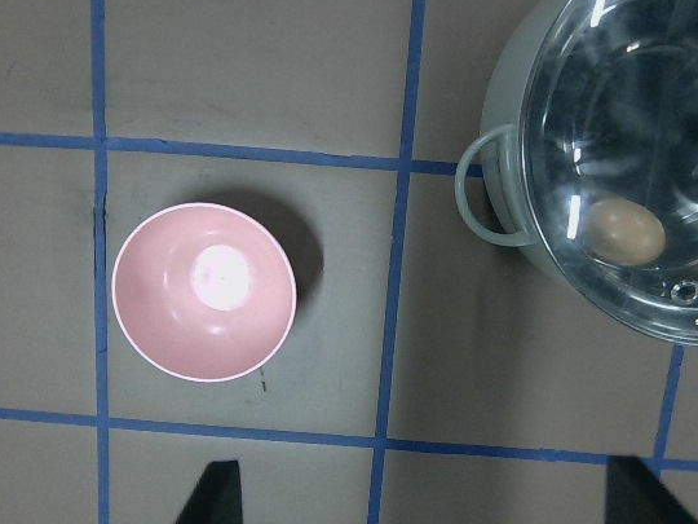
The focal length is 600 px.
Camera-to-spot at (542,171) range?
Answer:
about 13.5 inches
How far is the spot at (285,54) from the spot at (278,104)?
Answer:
about 1.4 inches
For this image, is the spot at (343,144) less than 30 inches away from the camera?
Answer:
yes
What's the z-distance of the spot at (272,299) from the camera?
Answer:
about 18.6 inches
